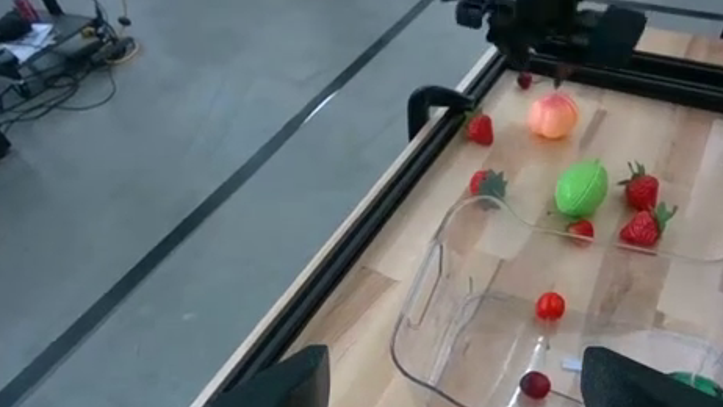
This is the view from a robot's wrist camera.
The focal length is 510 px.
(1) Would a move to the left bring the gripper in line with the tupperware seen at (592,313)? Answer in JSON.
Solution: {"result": false}
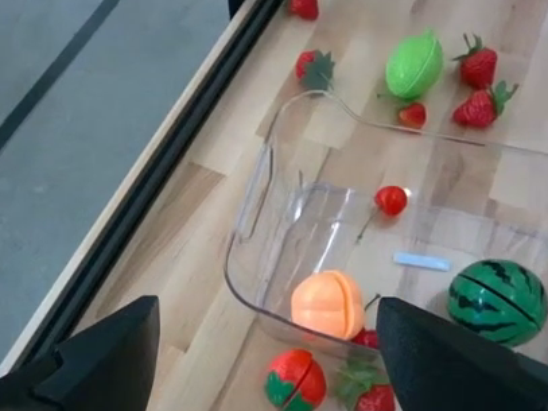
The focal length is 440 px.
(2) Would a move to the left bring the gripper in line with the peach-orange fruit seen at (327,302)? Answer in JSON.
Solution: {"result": false}
